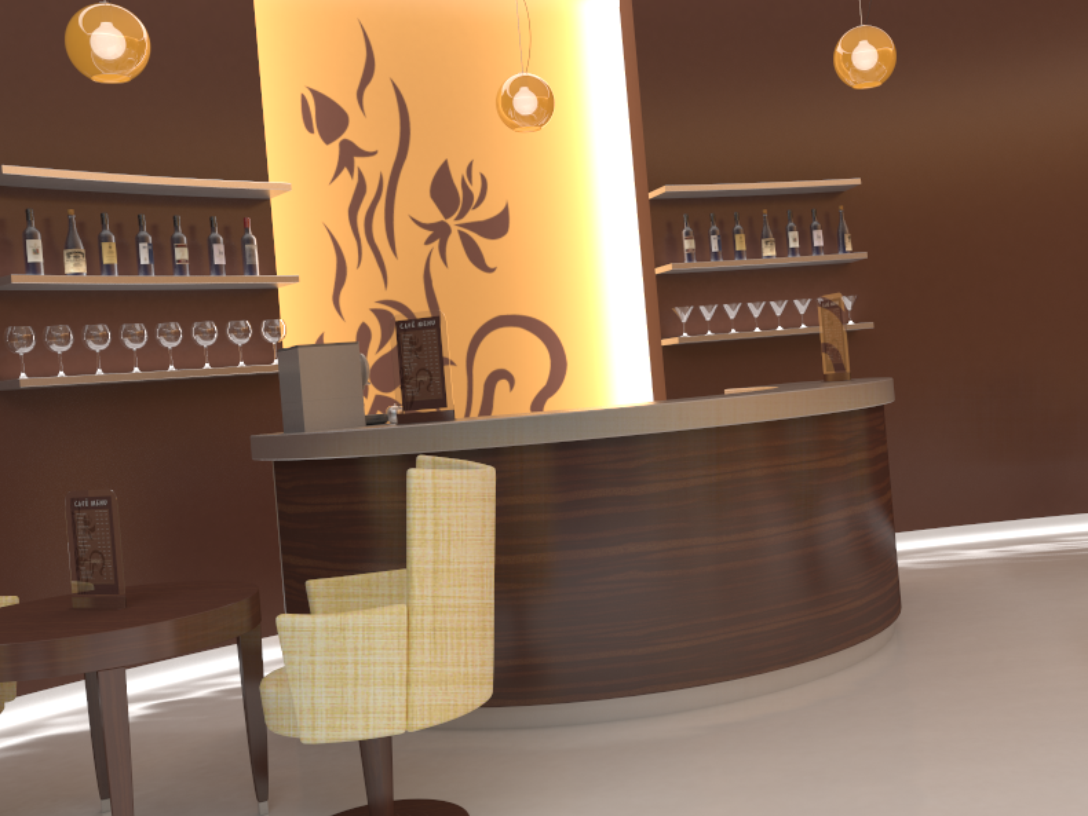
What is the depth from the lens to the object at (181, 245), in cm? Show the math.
Edge pixels: (177, 215), (181, 276)
Actual size across the view ~ 27.9 cm
Size in pixels = sqrt((181 - 177)**2 + (276 - 215)**2) = 61 px
Focal length ~ 1220 px
Distance from the camera = focal length * actual size / size in pixels = 1220 * 27.9 / 61 = 558.0 cm
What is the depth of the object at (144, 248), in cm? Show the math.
Edge pixels: (141, 213), (146, 276)
Actual size across the view ~ 28.2 cm
Size in pixels = sqrt((146 - 141)**2 + (276 - 213)**2) = 63 px
Distance from the camera = focal length * actual size / size in pixels = 1220 * 28.2 / 63 = 546.1 cm
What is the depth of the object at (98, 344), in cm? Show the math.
Edge pixels: (96, 324), (96, 374)
Actual size across the view ~ 22.0 cm
Size in pixels = 374 - 324 = 50 px
Distance from the camera = focal length * actual size / size in pixels = 1220 * 22.0 / 50 = 536.8 cm
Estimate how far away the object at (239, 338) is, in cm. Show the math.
Edge pixels: (239, 319), (239, 366)
Actual size across the view ~ 22.3 cm
Size in pixels = 366 - 319 = 47 px
Distance from the camera = focal length * actual size / size in pixels = 1220 * 22.3 / 47 = 578.9 cm
